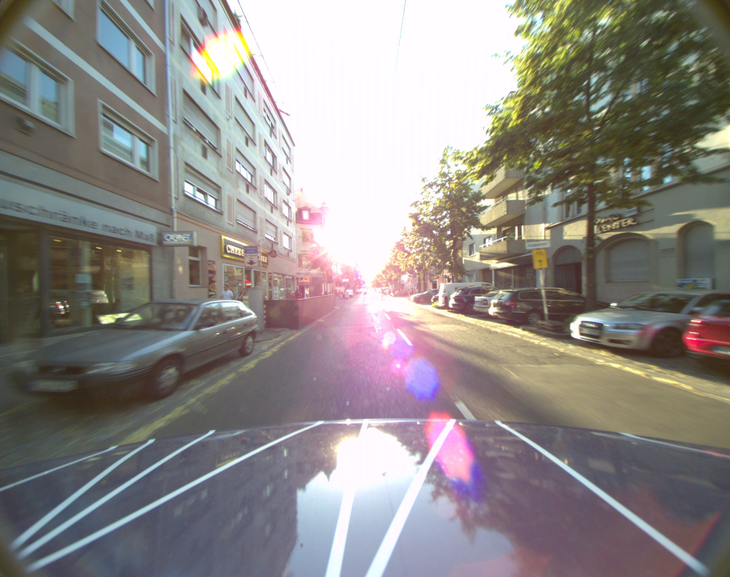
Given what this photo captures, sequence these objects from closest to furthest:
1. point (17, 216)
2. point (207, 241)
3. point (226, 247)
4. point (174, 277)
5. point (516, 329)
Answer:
point (17, 216), point (174, 277), point (516, 329), point (207, 241), point (226, 247)

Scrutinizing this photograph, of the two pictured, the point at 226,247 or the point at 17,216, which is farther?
the point at 226,247

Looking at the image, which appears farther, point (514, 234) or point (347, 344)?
point (514, 234)

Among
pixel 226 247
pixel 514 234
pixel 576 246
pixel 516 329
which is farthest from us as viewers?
pixel 514 234

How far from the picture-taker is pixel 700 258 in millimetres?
9449

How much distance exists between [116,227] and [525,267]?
22646mm

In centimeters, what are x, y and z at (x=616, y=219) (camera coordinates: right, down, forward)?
(1200, -344, 1229)

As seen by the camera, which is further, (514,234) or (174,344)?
(514,234)

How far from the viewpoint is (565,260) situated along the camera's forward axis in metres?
15.9

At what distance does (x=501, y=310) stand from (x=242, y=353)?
9.53m

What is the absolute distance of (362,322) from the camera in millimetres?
12740

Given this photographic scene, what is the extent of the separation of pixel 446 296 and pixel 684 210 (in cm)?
1084

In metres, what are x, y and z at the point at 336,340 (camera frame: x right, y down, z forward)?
(-1.00, 1.66, 8.70)

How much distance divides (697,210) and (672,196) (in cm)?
106

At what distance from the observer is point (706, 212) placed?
359 inches

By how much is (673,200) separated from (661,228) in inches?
42.8

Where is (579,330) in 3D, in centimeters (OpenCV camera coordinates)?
(535, 98, 643)

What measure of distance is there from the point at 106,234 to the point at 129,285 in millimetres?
2150

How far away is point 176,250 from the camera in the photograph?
8.63 meters

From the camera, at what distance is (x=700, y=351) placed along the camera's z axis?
13.8ft

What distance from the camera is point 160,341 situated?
411 cm

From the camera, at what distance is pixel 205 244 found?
11.2 metres

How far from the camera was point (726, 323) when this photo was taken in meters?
4.04
